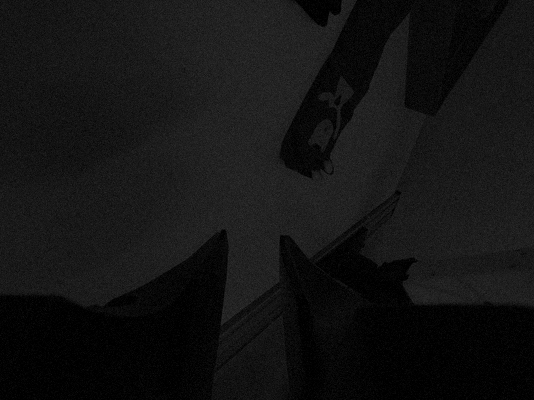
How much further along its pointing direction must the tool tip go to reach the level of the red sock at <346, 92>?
209 millimetres
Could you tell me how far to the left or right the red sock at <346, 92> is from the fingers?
Right: 83 millimetres
